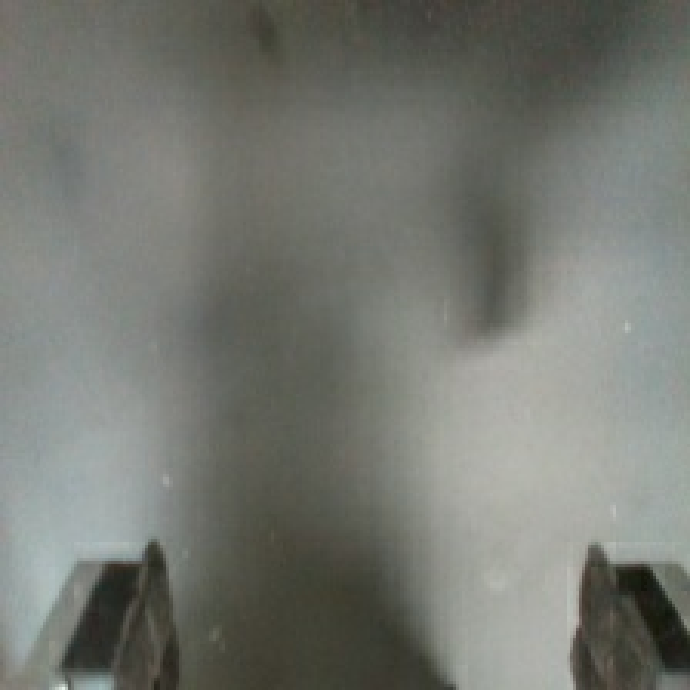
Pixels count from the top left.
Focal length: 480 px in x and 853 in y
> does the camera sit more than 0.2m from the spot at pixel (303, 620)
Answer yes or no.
no
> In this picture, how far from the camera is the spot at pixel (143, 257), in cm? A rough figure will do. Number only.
9
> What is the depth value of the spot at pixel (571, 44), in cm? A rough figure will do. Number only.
9
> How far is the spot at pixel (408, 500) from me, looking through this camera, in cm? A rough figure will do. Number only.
11
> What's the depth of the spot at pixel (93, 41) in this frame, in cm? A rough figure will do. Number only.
8
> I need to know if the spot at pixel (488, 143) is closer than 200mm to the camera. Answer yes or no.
yes
